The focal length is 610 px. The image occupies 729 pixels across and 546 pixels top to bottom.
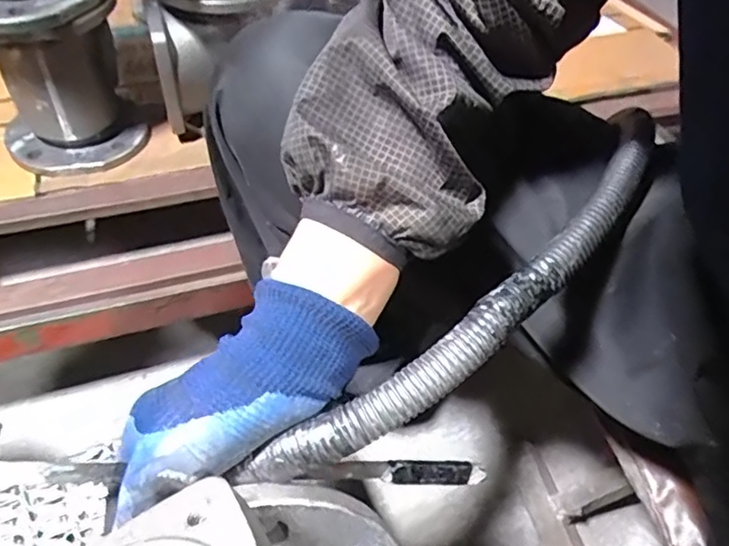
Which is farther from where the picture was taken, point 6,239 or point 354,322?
point 6,239

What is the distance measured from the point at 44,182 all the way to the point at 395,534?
595 mm

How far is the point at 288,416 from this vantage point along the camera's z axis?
265mm

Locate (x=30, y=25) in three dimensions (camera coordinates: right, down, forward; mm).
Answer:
(-348, -258, 632)

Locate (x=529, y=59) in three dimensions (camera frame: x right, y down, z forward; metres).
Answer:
(0.079, -0.102, 0.290)

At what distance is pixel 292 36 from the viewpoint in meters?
0.366

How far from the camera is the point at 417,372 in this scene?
268 mm

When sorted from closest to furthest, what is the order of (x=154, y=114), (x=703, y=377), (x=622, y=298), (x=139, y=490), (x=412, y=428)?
(x=139, y=490) < (x=703, y=377) < (x=622, y=298) < (x=412, y=428) < (x=154, y=114)

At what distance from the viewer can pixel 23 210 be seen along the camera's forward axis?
73.3cm

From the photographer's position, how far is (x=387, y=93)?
11.05 inches

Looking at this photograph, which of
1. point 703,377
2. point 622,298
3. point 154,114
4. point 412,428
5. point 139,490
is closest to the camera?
point 139,490

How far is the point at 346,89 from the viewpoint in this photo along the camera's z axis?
28.7cm

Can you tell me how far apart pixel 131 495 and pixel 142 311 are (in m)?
0.407

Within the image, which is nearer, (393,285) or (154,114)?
(393,285)

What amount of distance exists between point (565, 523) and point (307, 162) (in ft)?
1.595

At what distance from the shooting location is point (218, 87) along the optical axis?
1.176 ft

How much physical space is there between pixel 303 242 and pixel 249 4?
0.566 metres

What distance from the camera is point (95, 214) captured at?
0.775 meters

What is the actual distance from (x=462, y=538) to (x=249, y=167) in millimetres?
437

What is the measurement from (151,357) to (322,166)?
1.830 feet

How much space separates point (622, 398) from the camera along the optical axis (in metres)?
0.357

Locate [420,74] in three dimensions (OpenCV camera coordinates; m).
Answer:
(0.026, -0.091, 0.278)

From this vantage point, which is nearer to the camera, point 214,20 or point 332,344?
point 332,344
